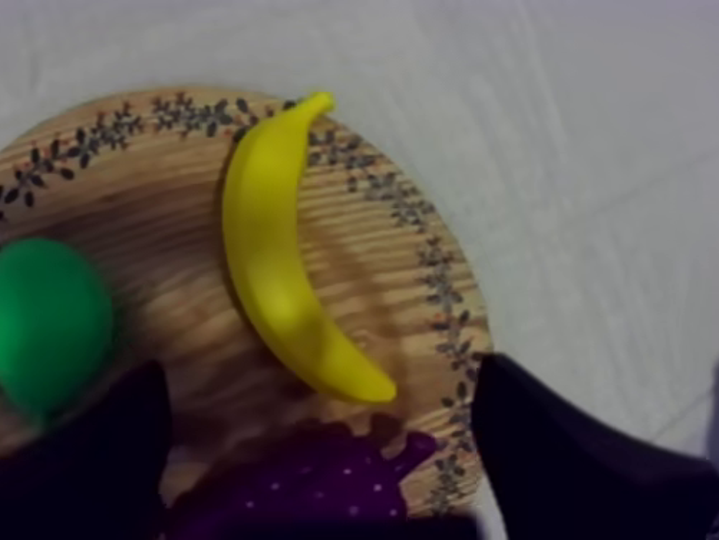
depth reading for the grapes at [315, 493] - 23.7 cm
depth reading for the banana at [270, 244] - 24.7 cm
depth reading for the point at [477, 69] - 33.2 cm
